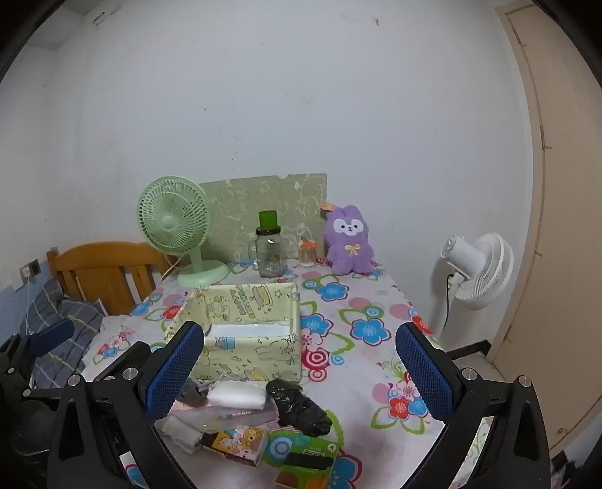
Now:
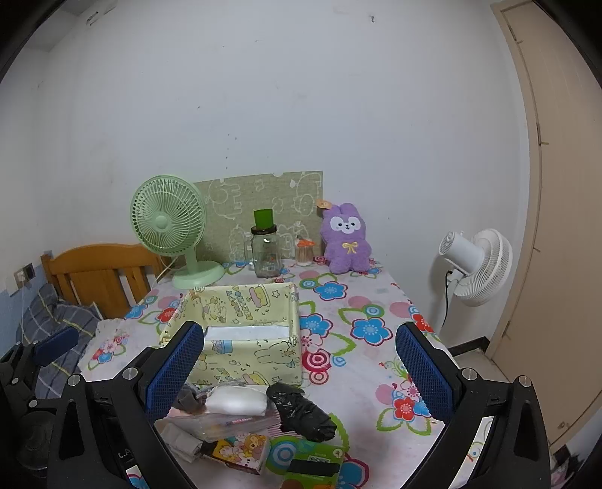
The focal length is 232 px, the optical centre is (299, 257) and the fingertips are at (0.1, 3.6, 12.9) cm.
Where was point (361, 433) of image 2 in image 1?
[356, 430]
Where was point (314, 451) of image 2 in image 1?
[309, 445]
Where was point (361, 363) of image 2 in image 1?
[358, 362]
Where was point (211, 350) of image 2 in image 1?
[214, 346]
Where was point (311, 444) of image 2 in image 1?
[307, 438]
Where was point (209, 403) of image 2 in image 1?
[210, 397]
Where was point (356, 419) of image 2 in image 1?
[352, 416]
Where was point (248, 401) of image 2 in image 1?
[248, 395]
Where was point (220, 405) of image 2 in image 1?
[221, 399]
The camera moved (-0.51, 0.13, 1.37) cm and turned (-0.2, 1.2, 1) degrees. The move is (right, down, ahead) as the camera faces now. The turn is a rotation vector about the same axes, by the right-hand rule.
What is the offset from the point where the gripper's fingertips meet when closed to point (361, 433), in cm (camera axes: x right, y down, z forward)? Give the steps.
In image 1: (356, 430)
Lens distortion: too large to triangulate
Depth by eye ≈ 21.9 cm
Right of the camera ≈ 7.7 cm
Down from the camera ≈ 21.8 cm
From the fingertips = (right, down, depth) - fingertips = (7.7, 21.8, 21.9) - (0.1, 3.6, 12.9) = (7.6, 18.2, 9.0) cm
If I closed now, would that point be between the fingertips? no
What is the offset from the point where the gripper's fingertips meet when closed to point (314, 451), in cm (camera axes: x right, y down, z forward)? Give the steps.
In image 1: (309, 445)
Lens distortion: too large to triangulate
Depth by eye ≈ 18.5 cm
Right of the camera ≈ 1.6 cm
Down from the camera ≈ 20.8 cm
From the fingertips = (right, down, depth) - fingertips = (1.6, 20.8, 18.5) - (0.1, 3.6, 12.9) = (1.5, 17.2, 5.6) cm
If I closed now, would that point be between the fingertips? no
